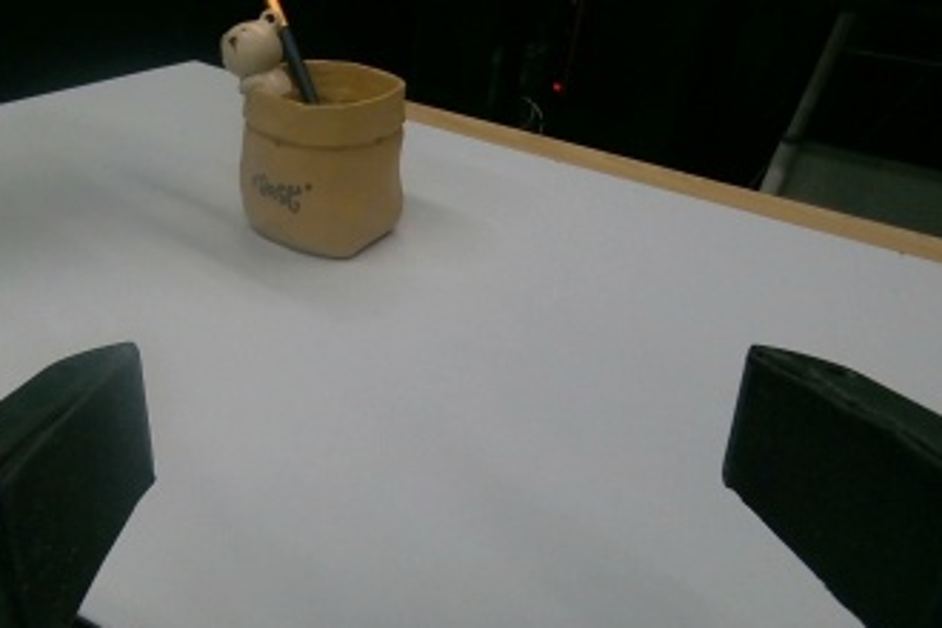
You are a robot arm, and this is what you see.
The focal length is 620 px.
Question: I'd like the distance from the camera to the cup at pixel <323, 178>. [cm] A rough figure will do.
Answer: 29 centimeters

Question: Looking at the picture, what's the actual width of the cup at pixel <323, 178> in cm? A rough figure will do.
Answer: 8 centimeters

